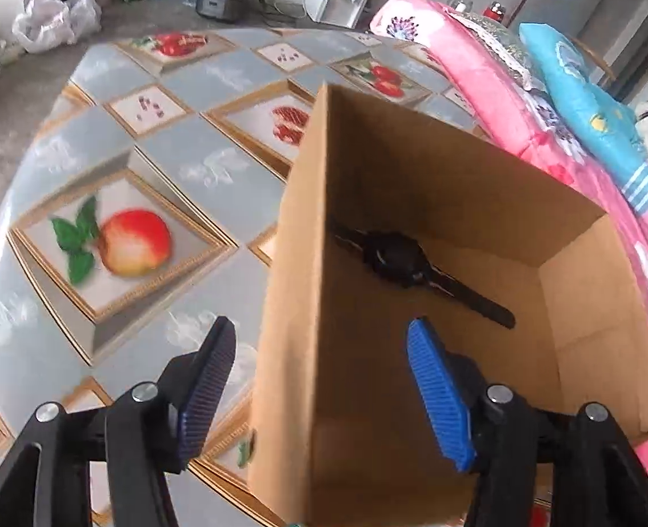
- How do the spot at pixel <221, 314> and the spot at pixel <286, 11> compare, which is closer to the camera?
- That would be the spot at pixel <221, 314>.
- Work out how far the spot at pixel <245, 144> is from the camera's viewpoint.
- Estimated at 30.7 cm.
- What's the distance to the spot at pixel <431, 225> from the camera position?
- About 30.0 cm from the camera.
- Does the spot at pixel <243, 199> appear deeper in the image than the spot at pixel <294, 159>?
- nope
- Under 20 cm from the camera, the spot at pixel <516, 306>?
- nope
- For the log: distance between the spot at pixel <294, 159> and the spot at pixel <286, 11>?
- Just about 186.6 cm.
